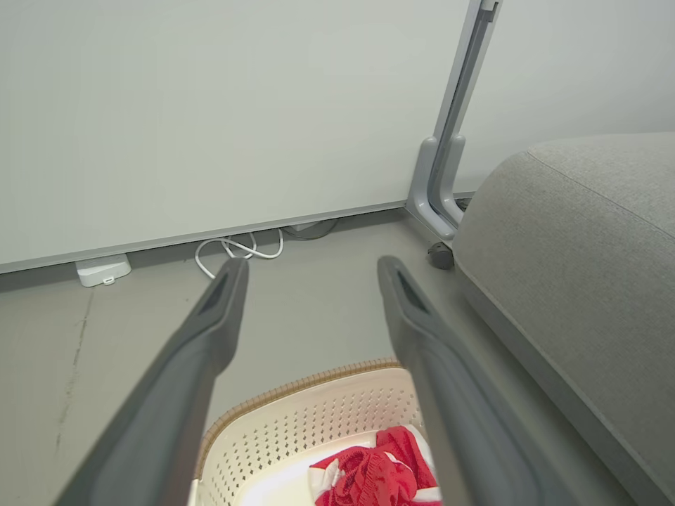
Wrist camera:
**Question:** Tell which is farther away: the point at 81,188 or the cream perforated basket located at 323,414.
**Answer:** point at 81,188

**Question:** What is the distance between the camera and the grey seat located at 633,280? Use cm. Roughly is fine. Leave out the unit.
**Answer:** 38

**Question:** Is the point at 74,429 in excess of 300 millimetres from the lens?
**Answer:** Yes.

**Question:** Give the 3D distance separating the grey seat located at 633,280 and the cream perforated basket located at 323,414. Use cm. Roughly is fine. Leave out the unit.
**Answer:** 38

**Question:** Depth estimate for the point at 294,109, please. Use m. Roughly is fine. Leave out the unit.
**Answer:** 0.61

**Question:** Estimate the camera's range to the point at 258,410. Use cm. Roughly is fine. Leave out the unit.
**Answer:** 37

